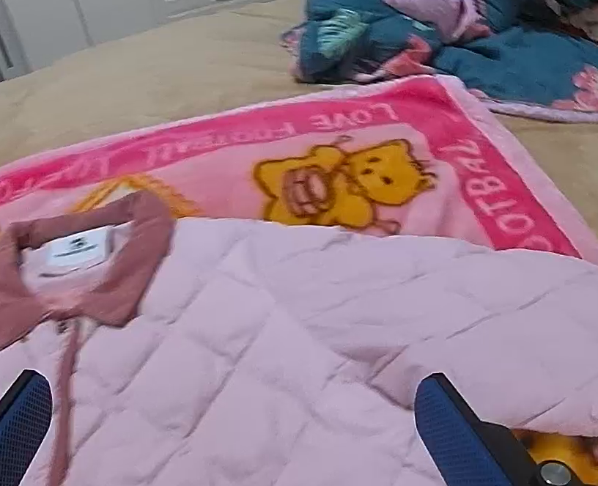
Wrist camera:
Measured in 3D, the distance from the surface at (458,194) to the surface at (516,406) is 11.1 inches.
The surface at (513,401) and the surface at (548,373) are 1.3 inches apart.
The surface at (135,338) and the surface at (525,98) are 26.3 inches apart.
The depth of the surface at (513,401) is 10.1 inches.
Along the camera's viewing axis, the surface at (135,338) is 14.2 inches out.
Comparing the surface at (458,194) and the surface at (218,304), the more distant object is the surface at (458,194).
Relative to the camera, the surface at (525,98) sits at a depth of 25.4 inches.
